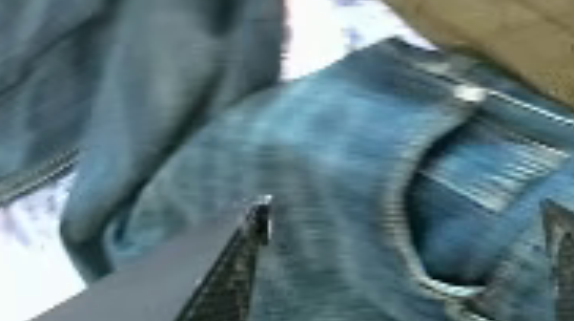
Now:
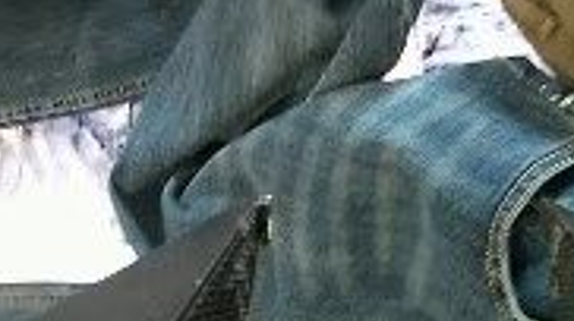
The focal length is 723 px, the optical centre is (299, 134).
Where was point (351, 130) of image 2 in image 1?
[251, 139]
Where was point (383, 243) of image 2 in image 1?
[303, 239]
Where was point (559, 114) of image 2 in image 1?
[432, 82]
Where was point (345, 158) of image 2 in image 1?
[251, 167]
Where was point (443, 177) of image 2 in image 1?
[335, 164]
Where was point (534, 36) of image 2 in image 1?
[406, 15]
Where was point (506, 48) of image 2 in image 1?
[385, 32]
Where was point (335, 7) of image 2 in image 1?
[224, 28]
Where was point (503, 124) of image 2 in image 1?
[382, 102]
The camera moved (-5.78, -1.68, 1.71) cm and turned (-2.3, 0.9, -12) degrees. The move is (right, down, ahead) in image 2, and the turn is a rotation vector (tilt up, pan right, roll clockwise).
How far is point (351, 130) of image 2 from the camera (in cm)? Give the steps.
Match in image 1: (251, 139)
Lens distortion: small
Corrected for the turn = (251, 139) rotated by (2.3, -0.9, 12) degrees = (243, 99)
Shift in x = 243 - 351 = -108 px
Pixels from centre = 243 - 299 = -56 px
Depth = (focal length × move right - pixels from centre × move ahead) / shift = (723 × (-5.78) - (-56) × 1.71) / (-108) = (-4178.94 - (-95.76)) / (-108) = -4083.18 / (-108) = 37.8 cm
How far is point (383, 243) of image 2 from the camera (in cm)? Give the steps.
Match in image 1: (303, 239)
Lens distortion: small
Corrected for the turn = (303, 239) rotated by (2.3, -0.9, 12) degrees = (273, 207)
Shift in x = 273 - 383 = -110 px
Pixels from centre = 273 - 299 = -26 px
Depth = (focal length × move right - pixels from centre × move ahead) / shift = (723 × (-5.78) - (-26) × 1.71) / (-110) = (-4178.94 - (-44.46)) / (-110) = -4134.48 / (-110) = 37.6 cm
